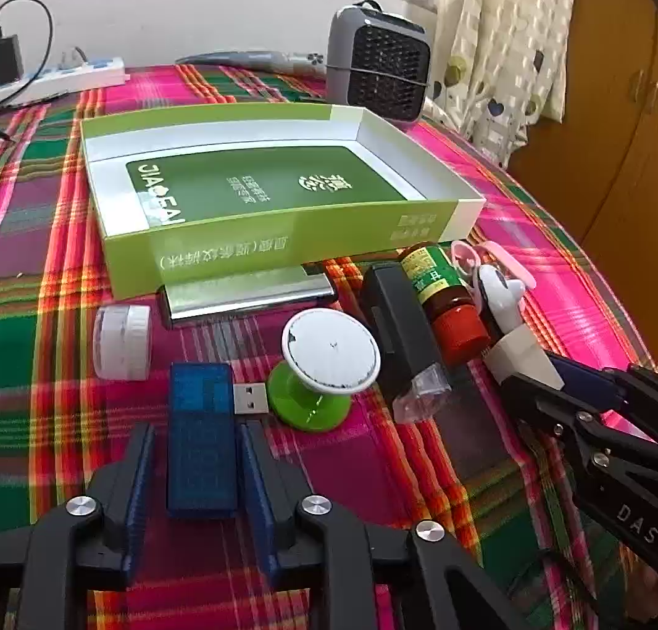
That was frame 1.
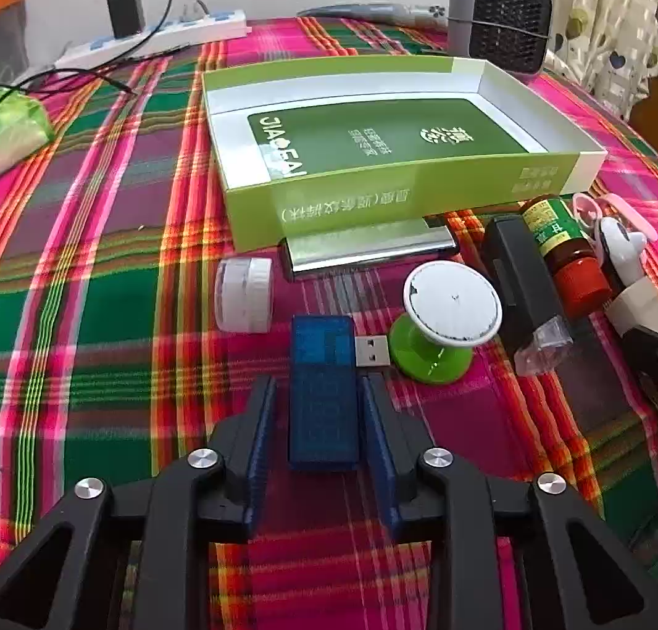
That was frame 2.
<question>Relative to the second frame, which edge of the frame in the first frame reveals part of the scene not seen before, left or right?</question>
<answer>Right.</answer>
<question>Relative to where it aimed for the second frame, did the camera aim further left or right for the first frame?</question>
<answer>Right.</answer>
